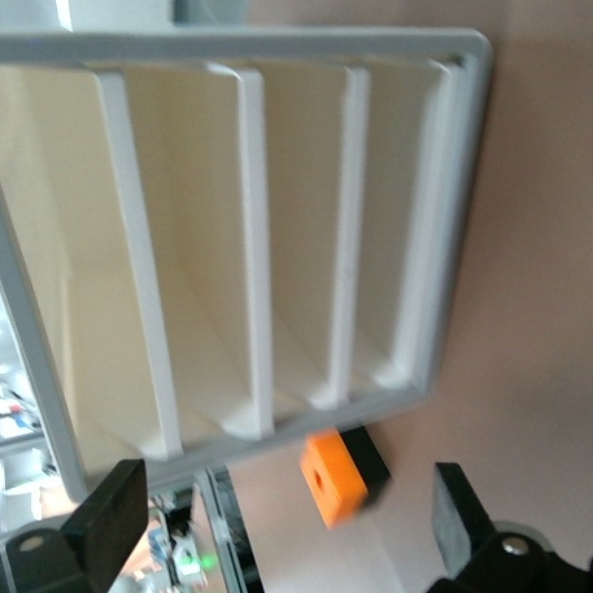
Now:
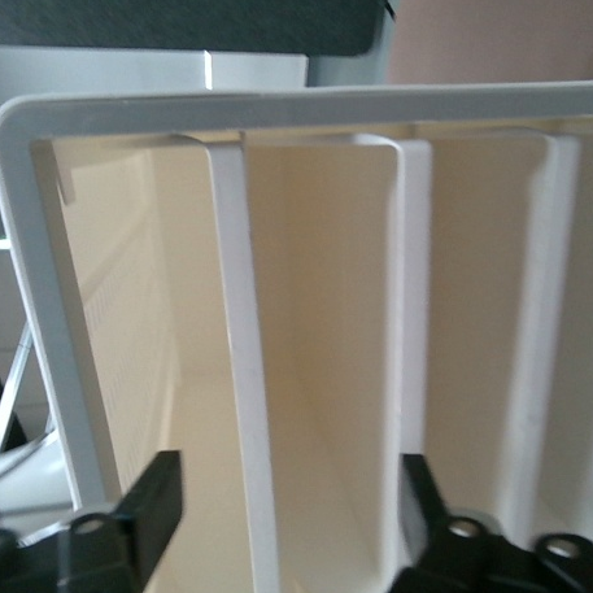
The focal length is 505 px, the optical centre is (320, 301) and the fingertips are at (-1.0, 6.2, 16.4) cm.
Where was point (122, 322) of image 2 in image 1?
[23, 213]
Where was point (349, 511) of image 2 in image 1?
[228, 361]
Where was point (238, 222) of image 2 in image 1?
[124, 129]
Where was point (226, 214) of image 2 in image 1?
[114, 123]
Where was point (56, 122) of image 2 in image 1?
out of view
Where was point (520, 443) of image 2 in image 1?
[342, 289]
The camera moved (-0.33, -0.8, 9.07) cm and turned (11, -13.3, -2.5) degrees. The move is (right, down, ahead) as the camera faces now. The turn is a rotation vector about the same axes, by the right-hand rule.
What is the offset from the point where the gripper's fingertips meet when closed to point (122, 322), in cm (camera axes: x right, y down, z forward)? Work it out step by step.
In image 1: (23, 213)
Lens distortion: small
With the camera's turn undone = (23, 213) rotated by (-11, 13.3, 2.5) degrees = (169, 306)
Shift in x = 169 - 122 = 47 px
Pixels from centre = 169 - 320 = -151 px
Depth = (focal length · move right - pixels from centre · move ahead) / shift = (505 · (-0.33) - (-151) · 9.07) / 47 = (-166.65 - (-1369.57)) / 47 = 1202.92 / 47 = 25.6 cm
Right of the camera = (x - centre x) · depth / focal length = (122 - 320) · 25.6 / 505 = -10.0 cm
Down from the camera = (y - centre y) · depth / focal length = (322 - 301) · 25.6 / 505 = 1.1 cm
From the fingertips = (right, down, depth) - fingertips = (-10.0, 1.1, 25.6) - (-1.0, 6.2, 16.4) = (-9.0, -5.1, 9.2) cm
Is that point where the fingertips would close? no
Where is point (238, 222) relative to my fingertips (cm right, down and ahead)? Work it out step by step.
In image 1: (124, 129)
Lens distortion: small
With the camera's turn undone = (124, 129) rotated by (-11, 13.3, 2.5) degrees = (260, 234)
Shift in x = 260 - 238 = 22 px
Pixels from centre = 260 - 320 = -60 px
Depth = (focal length · move right - pixels from centre · move ahead) / shift = (505 · (-0.33) - (-60) · 9.07) / 22 = (-166.65 - (-544.2)) / 22 = 377.55 / 22 = 17.2 cm
Right of the camera = (x - centre x) · depth / focal length = (238 - 320) · 17.2 / 505 = -2.8 cm
Down from the camera = (y - centre y) · depth / focal length = (222 - 301) · 17.2 / 505 = -2.7 cm
From the fingertips = (right, down, depth) - fingertips = (-2.8, -2.7, 17.2) - (-1.0, 6.2, 16.4) = (-1.8, -8.9, 0.8) cm
Is that point where the fingertips would close? no
